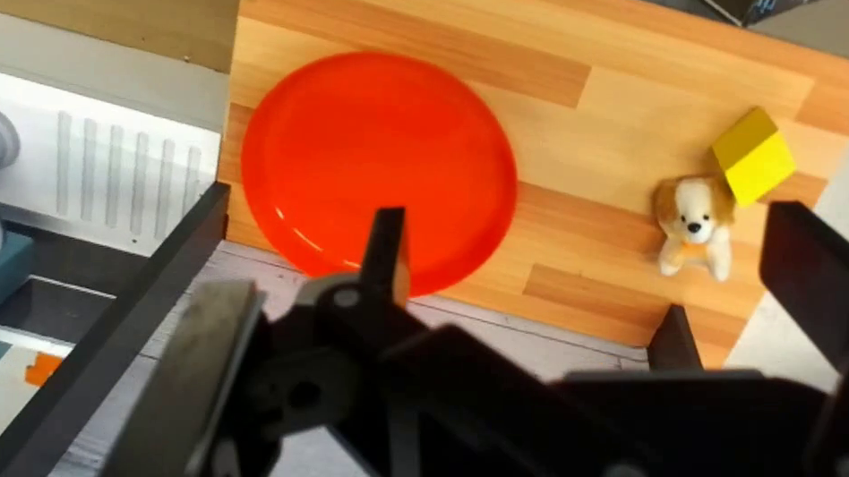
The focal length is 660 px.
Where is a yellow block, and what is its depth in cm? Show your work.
Pixel: (755, 158)
Edges: (737, 123), (770, 190)
Size in the image = √((770 − 737)² + (190 − 123)²) = 75 px
Actual size ≈ 4.8 cm
Depth = focal length × actual size ÷ size in the image = 660 × 4.8 ÷ 75 = 42.2 cm
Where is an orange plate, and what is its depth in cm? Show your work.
Pixel: (379, 165)
Edges: (241, 142), (517, 198)
Size in the image = √((517 − 241)² + (198 − 142)²) = 282 px
Actual size ≈ 19.4 cm
Depth = focal length × actual size ÷ size in the image = 660 × 19.4 ÷ 282 = 45.4 cm
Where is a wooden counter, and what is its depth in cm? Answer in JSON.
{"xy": [656, 110], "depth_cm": 42.3}
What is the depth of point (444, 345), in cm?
9.3
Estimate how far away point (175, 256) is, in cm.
43.2
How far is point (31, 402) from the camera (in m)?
0.32
